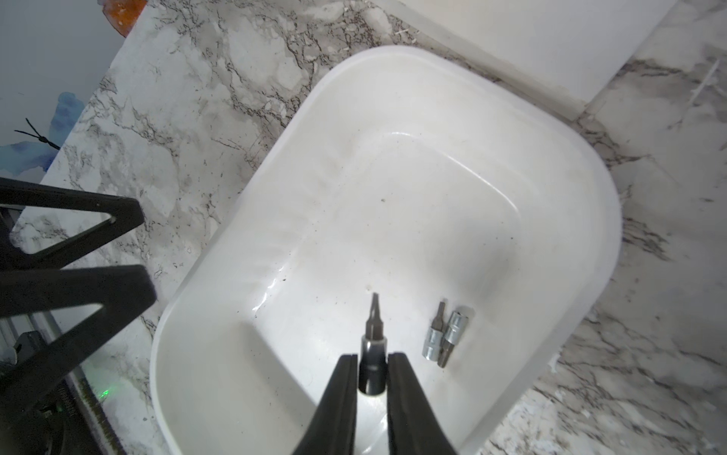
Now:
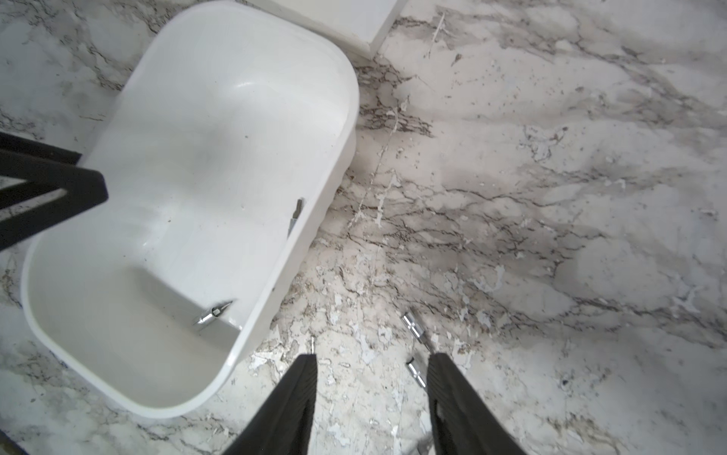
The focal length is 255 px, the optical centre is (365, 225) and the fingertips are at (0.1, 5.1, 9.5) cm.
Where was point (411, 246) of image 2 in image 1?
[602, 418]
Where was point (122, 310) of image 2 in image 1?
[231, 377]
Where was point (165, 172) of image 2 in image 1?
[288, 227]
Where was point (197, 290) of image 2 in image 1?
[305, 371]
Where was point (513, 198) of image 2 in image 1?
out of view
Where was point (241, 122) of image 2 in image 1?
[377, 179]
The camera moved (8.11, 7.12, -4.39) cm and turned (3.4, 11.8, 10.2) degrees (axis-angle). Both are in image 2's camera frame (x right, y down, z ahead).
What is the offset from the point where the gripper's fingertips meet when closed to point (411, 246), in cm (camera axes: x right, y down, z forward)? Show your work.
Same point in image 1: (602, 418)
Lens distortion: small
Without the rotation = (602, 418) rotated by (-3.4, -11.8, -10.2) degrees = (552, 373)
Shift in x = 552 − 411 = 141 px
Pixels from centre = 552 − 365 = 187 px
Depth = (focal length × move right − pixels from centre × move ahead) ÷ shift = (255 × 8.11 − 187 × (-4.39)) ÷ 141 = (2068.05 − (-820.93)) ÷ 141 = 2888.98 ÷ 141 = 20.5 cm
Right of the camera = (x − centre x) × depth ÷ focal length = (411 − 365) × 20.5 ÷ 255 = 3.7 cm
Down from the camera = (y − centre y) × depth ÷ focal length = (246 − 225) × 20.5 ÷ 255 = 1.7 cm
From the fingertips = (right, down, depth) − fingertips = (3.7, 1.7, 20.5) − (0.1, 5.1, 9.5) = (3.6, -3.4, 11.0) cm
Between the fingers? no
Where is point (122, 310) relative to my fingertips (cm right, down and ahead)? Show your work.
Same point in image 1: (231, 377)
Lens distortion: small
Without the rotation = (231, 377) rotated by (-3.4, -11.8, -10.2) degrees = (185, 452)
Shift in y = 452 − 310 = 142 px
Pixels from centre = 452 − 225 = 227 px
Depth = (focal length × move down − pixels from centre × move ahead) ÷ shift = (255 × 7.12 − 227 × (-4.39)) ÷ 142 = (1815.6 − (-996.53)) ÷ 142 = 2812.13 ÷ 142 = 19.8 cm
Right of the camera ≈ -19.0 cm
Down from the camera ≈ 6.2 cm
From the fingertips = (right, down, depth) − fingertips = (-19.0, 6.2, 19.8) − (0.1, 5.1, 9.5) = (-19.1, 1.1, 10.3) cm
Between the fingers? no
